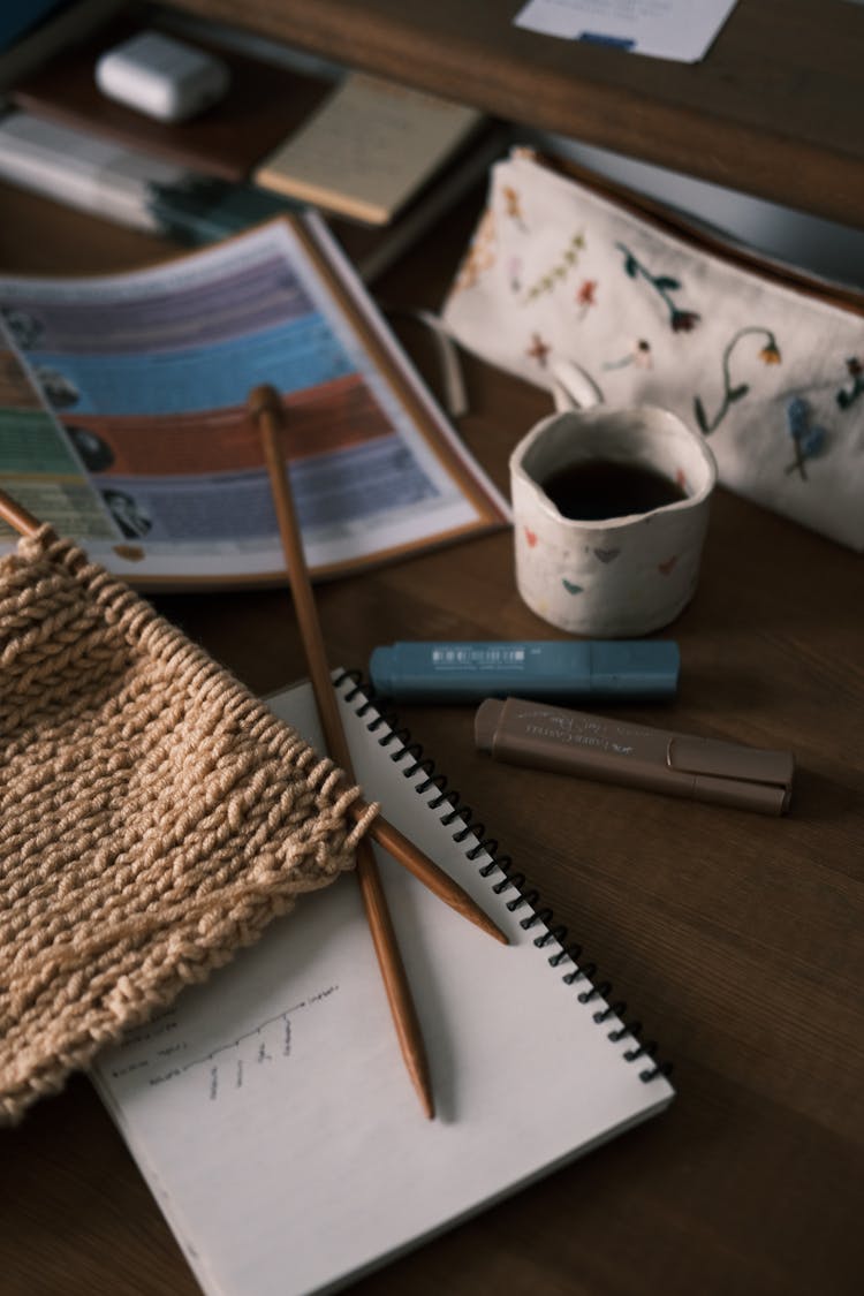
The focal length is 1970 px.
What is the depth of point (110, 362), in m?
0.89
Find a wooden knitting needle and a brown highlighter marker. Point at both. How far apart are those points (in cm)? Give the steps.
Wooden knitting needle: at (336, 744), depth ≈ 72.1 cm
Brown highlighter marker: at (635, 755), depth ≈ 71.8 cm
Offset in the image plane ≈ 10.9 cm
Depth offset = 72.1 - 71.8 = 0.3 cm
Straight-line distance = √(offset in the image plane² + depth offset²) = √(10.9² + 0.3²) = 10.9 cm
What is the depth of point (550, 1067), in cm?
64.5
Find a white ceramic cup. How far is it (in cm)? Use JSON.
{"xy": [609, 548], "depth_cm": 73.0}
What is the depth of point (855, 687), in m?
0.76
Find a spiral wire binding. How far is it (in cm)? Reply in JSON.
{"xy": [504, 869], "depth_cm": 68.6}
